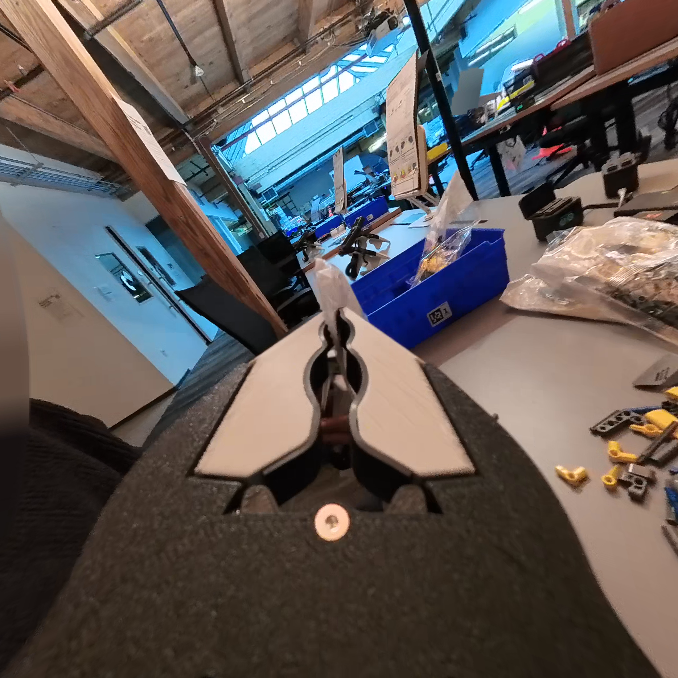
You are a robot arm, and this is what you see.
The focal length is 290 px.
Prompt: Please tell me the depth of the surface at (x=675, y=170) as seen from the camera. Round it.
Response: 21 inches

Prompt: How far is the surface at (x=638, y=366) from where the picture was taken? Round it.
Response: 11 inches

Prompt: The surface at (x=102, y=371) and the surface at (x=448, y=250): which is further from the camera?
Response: the surface at (x=102, y=371)

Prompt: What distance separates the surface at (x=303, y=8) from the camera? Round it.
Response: 170 inches

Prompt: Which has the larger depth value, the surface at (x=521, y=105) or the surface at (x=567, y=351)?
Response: the surface at (x=521, y=105)

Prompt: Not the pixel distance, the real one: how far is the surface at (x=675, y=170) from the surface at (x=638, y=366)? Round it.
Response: 21 inches

